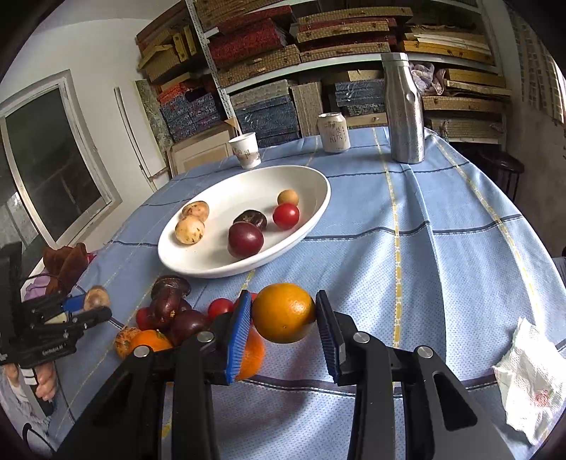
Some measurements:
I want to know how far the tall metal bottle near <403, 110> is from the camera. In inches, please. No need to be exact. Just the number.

11

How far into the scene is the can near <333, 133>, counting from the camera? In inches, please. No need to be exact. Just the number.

17

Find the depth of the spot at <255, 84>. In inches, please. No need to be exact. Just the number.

45

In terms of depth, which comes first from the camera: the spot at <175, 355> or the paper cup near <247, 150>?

spot at <175, 355>

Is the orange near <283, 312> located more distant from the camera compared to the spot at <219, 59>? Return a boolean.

false

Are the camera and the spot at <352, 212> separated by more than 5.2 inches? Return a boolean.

true

